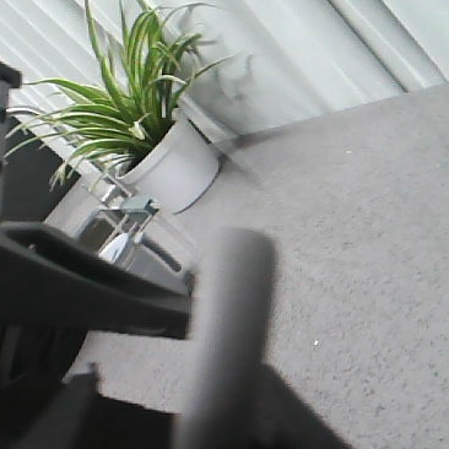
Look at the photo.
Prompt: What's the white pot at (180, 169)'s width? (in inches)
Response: Maybe 5.6 inches.

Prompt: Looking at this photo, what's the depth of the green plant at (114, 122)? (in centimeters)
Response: Estimated at 105.9 centimeters.

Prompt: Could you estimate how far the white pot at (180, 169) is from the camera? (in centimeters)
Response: It's 109.3 centimeters away.

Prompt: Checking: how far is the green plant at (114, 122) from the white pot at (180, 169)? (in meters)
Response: Around 0.146 meters.

